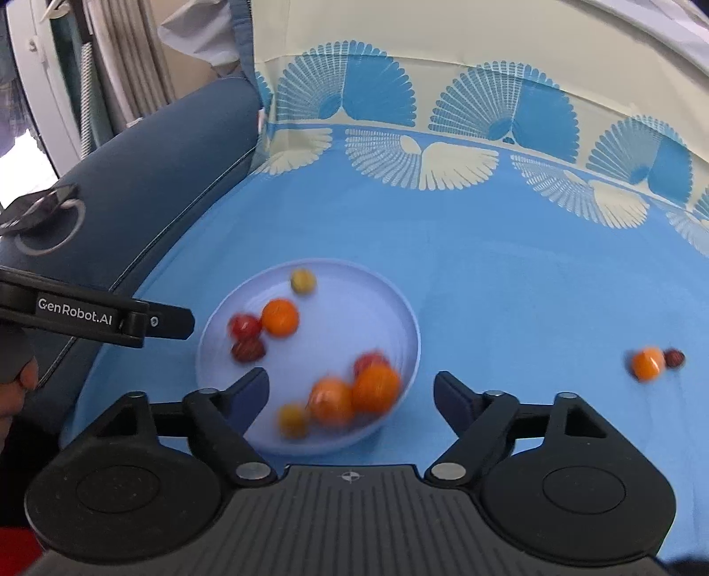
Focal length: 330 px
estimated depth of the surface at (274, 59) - 0.499 m
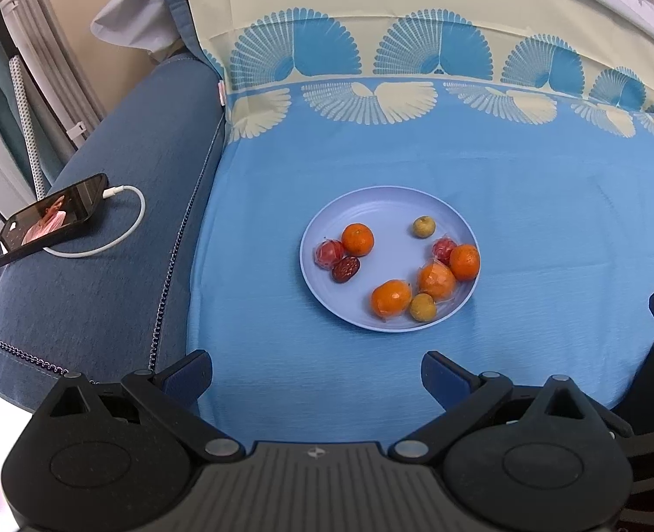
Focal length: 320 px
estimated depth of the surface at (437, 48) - 0.537 m
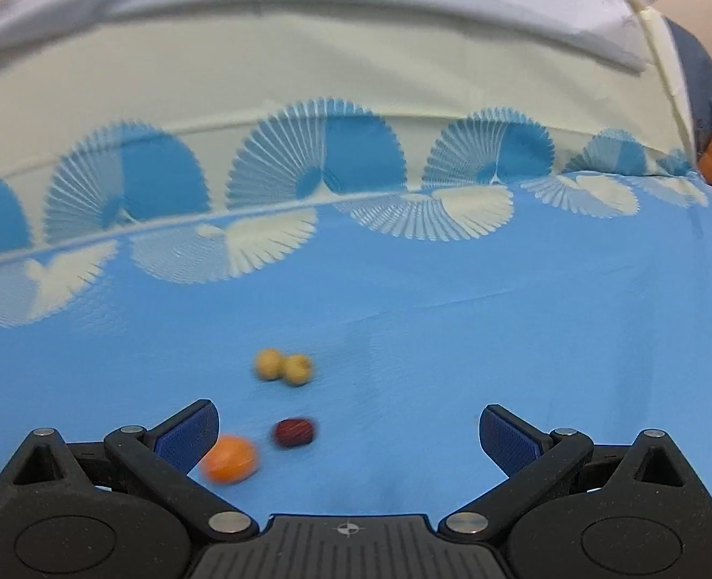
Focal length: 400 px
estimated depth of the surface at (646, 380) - 0.290 m
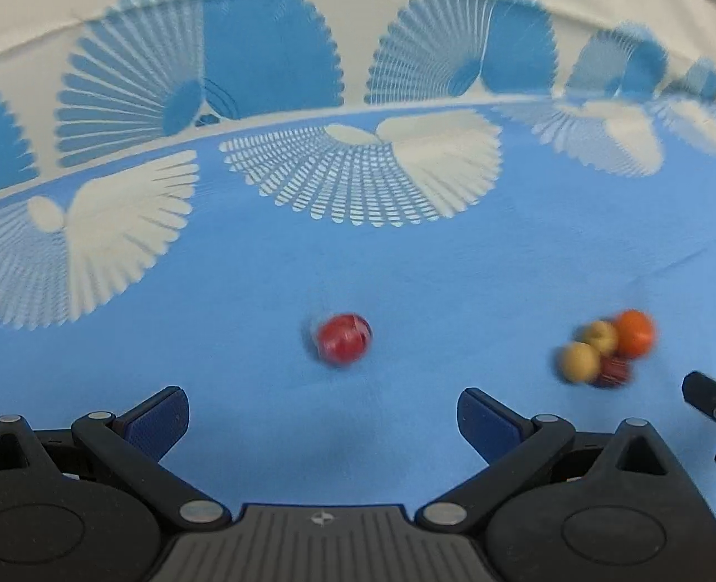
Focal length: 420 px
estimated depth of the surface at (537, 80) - 0.446 m
